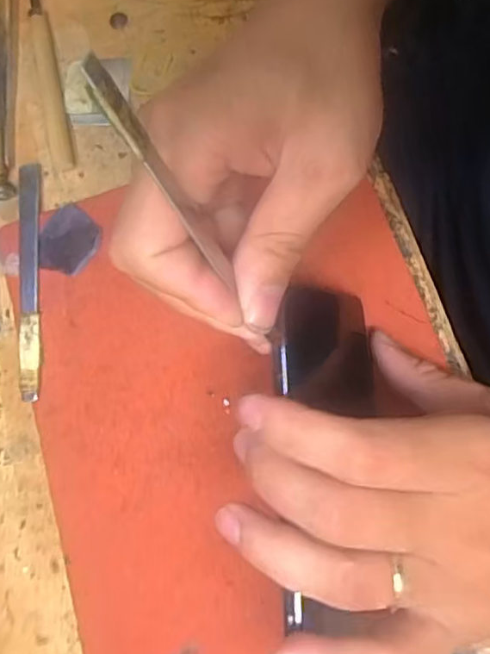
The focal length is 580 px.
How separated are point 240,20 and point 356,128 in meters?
0.186

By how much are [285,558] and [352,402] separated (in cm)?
9.2

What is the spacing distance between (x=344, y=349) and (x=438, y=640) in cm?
12.0

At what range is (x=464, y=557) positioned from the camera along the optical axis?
219mm

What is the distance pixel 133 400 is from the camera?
12.02 inches

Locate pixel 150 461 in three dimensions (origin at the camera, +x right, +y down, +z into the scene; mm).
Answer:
(-47, 63, 302)

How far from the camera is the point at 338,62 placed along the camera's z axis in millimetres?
178

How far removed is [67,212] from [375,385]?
0.604 feet

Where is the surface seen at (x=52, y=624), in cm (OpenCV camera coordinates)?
(-9.1, 13.5, 30.4)

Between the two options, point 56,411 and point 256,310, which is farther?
point 56,411

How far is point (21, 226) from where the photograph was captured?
316 mm

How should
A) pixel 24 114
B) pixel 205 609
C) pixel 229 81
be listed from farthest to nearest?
pixel 24 114 → pixel 205 609 → pixel 229 81

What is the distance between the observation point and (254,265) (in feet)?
0.650

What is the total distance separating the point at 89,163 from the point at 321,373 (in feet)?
0.570

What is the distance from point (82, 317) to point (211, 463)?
9.9 cm

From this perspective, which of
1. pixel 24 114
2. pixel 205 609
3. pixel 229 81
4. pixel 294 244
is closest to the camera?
pixel 229 81

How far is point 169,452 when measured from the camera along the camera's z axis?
30.2cm

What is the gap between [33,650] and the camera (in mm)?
305

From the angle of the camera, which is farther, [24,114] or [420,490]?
[24,114]

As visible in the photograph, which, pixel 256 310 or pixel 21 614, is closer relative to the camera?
pixel 256 310

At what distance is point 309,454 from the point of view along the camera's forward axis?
211 millimetres

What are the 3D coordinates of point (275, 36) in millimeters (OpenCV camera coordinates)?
(10, -94, 174)

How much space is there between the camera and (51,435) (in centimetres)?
30.6
